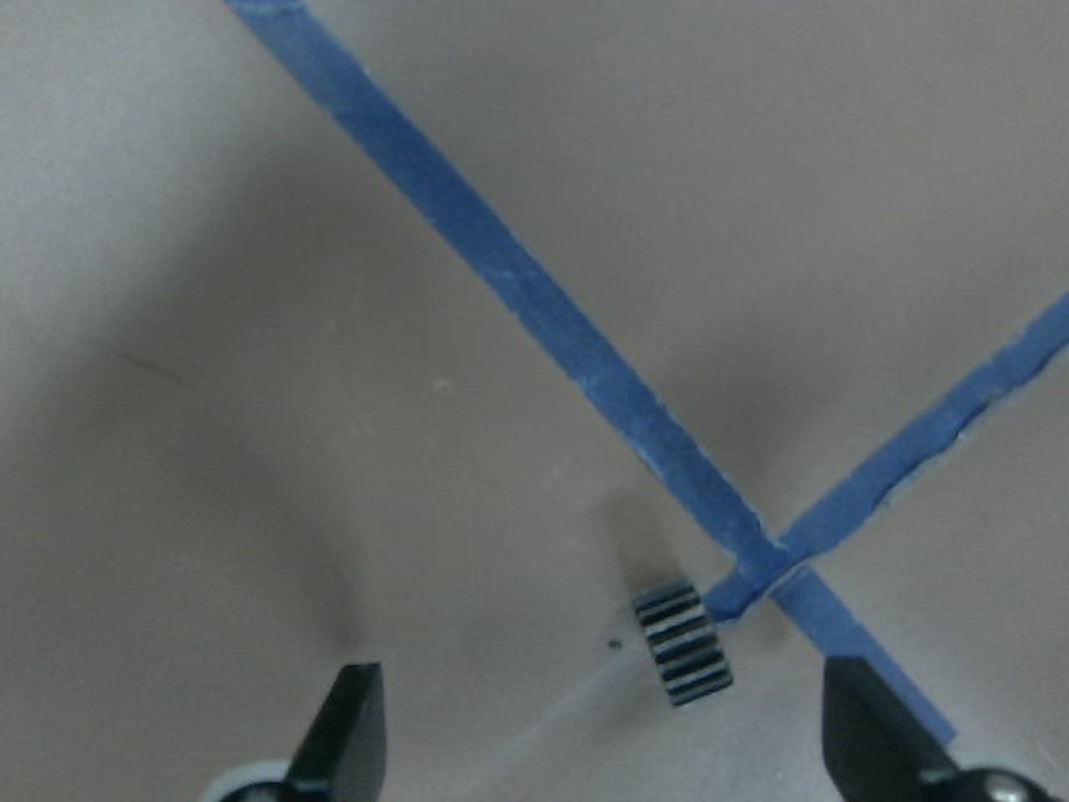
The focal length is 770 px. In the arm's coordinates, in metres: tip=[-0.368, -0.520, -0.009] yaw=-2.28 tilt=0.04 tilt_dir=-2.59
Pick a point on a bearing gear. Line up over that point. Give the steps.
Bearing gear: pixel (682, 645)
Where the gripper would land: (599, 681)
Gap right in the picture ≈ 0.015 m
Gap up in the picture ≈ 0.010 m
Picture right, in the arm's axes = (cos(yaw), sin(yaw)) = (cos(-2.28), sin(-2.28)) = (-0.651, -0.759)
Picture up, in the arm's axes = (-sin(yaw), cos(yaw)) = (0.759, -0.651)
Move = gap right * picture right + gap up * picture up = 0.015 * (-0.651, -0.759) + 0.010 * (0.759, -0.651) = (-0.002, -0.018) m
Goal = tip + move = (-0.368, -0.520) + (-0.002, -0.018) = (-0.370, -0.538) m
Length of the move = sqrt((-0.002)^2 + (-0.018)^2) = 0.018 m
Lined up before moving (within 0.02 m)? 0.018 < 0.02, so yes
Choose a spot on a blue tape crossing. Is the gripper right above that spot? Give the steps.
Blue tape crossing: pixel (770, 565)
Where the gripper would land: (599, 681)
Gap right in the picture ≈ 0.034 m
Gap up in the picture ≈ 0.024 m
Picture right, in the arm's axes = (cos(yaw), sin(yaw)) = (cos(-2.28), sin(-2.28)) = (-0.651, -0.759)
Picture up, in the arm's axes = (-sin(yaw), cos(yaw)) = (0.759, -0.651)
Move = gap right * picture right + gap up * picture up = 0.034 * (-0.651, -0.759) + 0.024 * (0.759, -0.651) = (-0.004, -0.041) m
Goal = tip + move = (-0.368, -0.520) + (-0.004, -0.041) = (-0.372, -0.561) m
Length of the move = sqrt((-0.004)^2 + (-0.041)^2) = 0.041 m
Lined up (within 0.02 m)? 0.041 >= 0.02, so no
